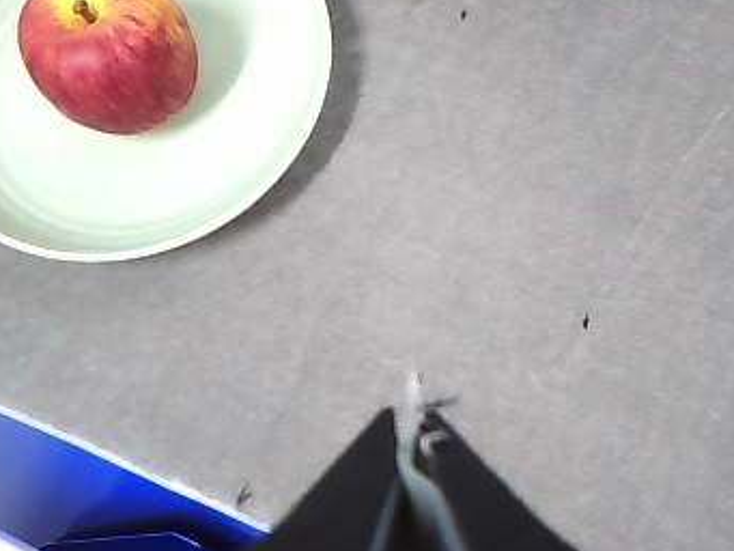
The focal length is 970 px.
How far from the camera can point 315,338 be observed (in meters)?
0.43

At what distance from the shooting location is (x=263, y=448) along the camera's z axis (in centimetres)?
41.6

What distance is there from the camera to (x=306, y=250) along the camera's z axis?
1.452ft

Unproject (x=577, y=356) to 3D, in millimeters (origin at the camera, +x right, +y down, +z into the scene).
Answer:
(90, 35, 411)

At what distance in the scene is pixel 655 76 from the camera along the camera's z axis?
1.464ft

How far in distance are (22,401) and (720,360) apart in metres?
0.30

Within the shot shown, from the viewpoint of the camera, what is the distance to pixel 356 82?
1.531ft

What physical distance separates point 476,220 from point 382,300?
2.22 inches

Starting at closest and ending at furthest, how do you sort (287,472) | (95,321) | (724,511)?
(724,511) → (287,472) → (95,321)

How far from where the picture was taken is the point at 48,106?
1.557 ft

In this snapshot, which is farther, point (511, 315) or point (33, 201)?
point (33, 201)

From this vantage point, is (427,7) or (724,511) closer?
(724,511)

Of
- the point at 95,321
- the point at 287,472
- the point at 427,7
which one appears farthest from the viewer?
the point at 427,7

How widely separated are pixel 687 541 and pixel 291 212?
0.22 m

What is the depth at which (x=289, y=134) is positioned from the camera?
44.3 cm

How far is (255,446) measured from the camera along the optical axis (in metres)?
0.42

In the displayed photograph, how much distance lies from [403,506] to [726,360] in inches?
12.76

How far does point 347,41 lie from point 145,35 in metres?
0.11

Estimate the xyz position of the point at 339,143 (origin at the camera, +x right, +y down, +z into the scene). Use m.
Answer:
(-0.013, -0.063, 0.458)

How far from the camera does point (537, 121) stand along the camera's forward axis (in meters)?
0.45

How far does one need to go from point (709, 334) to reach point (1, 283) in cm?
31.7

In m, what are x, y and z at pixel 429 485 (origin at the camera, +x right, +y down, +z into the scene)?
(0.007, 0.023, 0.106)

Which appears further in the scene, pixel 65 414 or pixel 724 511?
pixel 65 414
